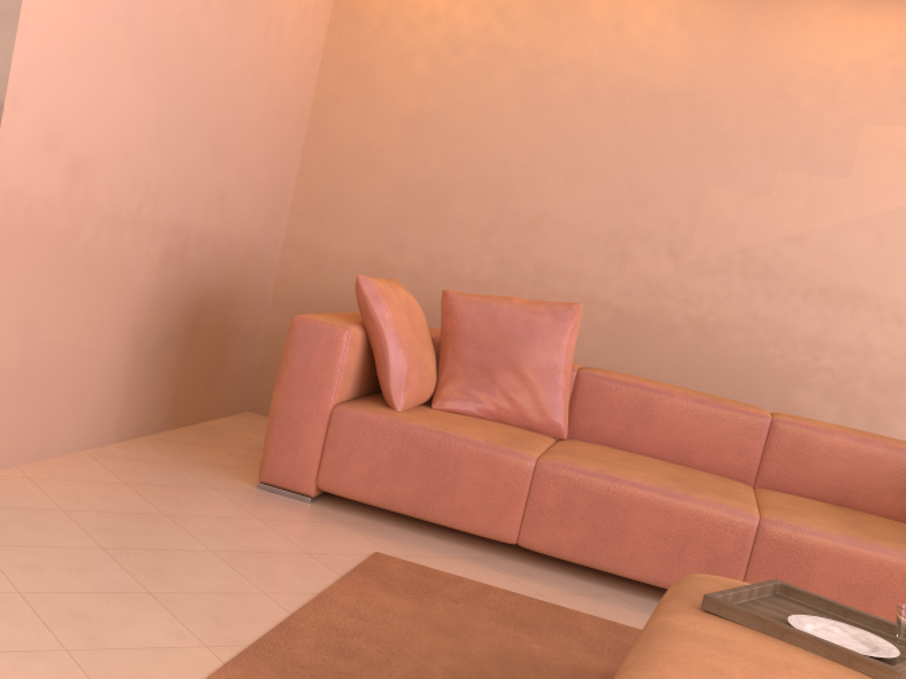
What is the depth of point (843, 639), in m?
2.634
